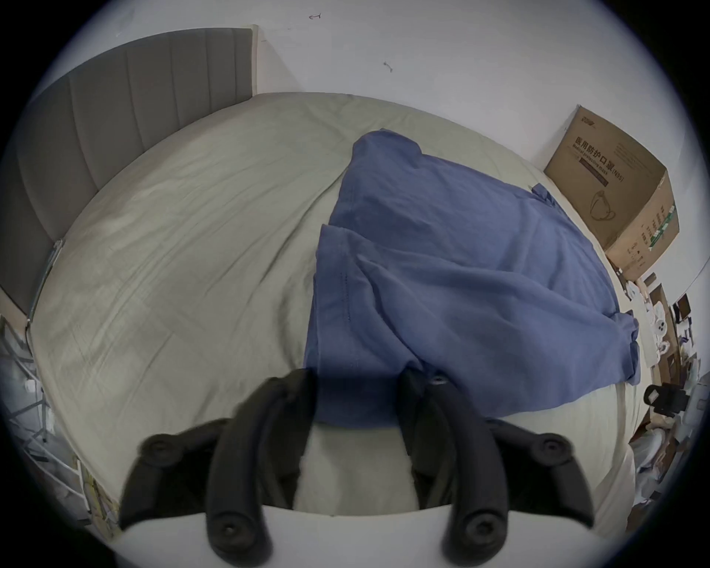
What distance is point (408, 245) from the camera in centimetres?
17.6

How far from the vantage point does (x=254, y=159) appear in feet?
0.74

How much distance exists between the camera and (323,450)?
87mm

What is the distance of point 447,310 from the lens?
0.509 ft

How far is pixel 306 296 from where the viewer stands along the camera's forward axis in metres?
0.14

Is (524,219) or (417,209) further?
(524,219)

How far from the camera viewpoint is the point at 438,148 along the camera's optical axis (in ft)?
1.14

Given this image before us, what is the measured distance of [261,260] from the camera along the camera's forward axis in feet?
0.47

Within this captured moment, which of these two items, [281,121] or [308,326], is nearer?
[308,326]

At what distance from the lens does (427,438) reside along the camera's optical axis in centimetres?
7.4

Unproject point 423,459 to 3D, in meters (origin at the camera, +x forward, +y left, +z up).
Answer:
(0.072, -0.032, -0.081)

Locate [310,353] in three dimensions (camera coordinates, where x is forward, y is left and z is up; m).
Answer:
(0.119, 0.027, -0.041)

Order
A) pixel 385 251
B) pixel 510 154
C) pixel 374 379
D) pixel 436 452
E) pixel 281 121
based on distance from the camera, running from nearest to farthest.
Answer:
pixel 436 452, pixel 374 379, pixel 385 251, pixel 281 121, pixel 510 154

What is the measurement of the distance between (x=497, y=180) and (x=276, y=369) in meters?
0.46

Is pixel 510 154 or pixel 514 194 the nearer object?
pixel 514 194

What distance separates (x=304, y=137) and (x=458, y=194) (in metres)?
0.25

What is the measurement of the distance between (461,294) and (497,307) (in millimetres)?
37

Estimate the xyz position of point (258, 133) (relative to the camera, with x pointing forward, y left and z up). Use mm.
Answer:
(285, 172, 271)

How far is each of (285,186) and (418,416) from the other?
0.735ft

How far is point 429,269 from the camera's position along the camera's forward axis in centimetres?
17.2

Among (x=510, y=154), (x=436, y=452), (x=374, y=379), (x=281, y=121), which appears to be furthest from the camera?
(x=510, y=154)

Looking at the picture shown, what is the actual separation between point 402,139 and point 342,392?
32.7cm

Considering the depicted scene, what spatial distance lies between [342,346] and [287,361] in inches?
1.41
